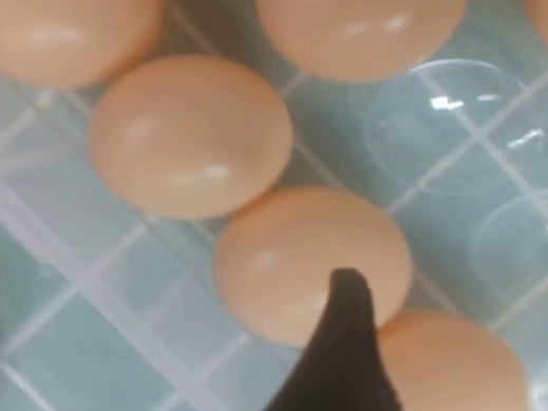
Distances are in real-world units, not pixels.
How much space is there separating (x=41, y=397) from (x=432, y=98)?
155 mm

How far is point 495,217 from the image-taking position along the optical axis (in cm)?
18.8

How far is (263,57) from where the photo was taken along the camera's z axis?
0.185m

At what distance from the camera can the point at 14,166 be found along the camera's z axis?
0.197 m

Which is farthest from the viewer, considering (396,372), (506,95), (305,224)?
(506,95)

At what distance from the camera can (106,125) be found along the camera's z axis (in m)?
0.156

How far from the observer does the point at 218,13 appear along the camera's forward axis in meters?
0.183

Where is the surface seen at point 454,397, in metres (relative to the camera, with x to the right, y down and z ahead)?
(0.020, 0.021, 0.071)

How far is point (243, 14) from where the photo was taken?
183mm

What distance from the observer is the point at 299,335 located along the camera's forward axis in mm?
159

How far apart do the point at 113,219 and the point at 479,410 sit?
117mm

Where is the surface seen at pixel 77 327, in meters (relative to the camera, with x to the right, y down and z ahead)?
(-0.062, 0.038, 0.205)

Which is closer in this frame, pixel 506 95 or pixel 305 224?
pixel 305 224

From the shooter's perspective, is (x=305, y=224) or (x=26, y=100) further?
(x=26, y=100)

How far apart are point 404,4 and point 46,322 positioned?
0.145 m

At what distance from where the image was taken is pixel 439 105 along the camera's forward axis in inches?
7.21

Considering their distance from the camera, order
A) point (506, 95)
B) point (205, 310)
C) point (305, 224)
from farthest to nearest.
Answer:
point (205, 310), point (506, 95), point (305, 224)

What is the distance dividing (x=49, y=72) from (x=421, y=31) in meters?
0.091

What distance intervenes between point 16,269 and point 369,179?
0.113 meters

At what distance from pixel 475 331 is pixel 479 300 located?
0.082ft

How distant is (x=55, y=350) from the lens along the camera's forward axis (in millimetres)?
208

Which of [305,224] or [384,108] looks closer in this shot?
[305,224]

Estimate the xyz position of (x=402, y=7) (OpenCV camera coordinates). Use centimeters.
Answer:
(3.0, -4.6, 14.7)
